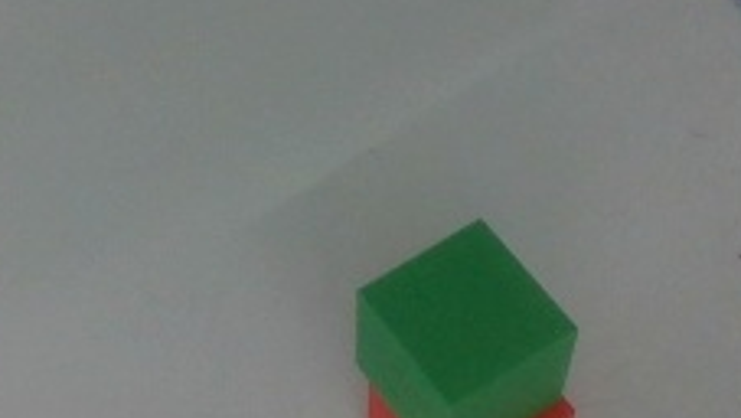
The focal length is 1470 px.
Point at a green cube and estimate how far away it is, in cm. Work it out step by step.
Location: (465, 328)
Edges: (384, 396), (544, 289)
Span in the image = √((544 − 384)² + (396 − 289)²) = 192 px
Actual span ≈ 6.4 cm
Depth = focal length × actual span / span in the image = 1470 × 6.4 / 192 = 49.0 cm
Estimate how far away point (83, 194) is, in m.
0.634
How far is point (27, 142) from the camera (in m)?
0.654
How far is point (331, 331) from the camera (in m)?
0.583
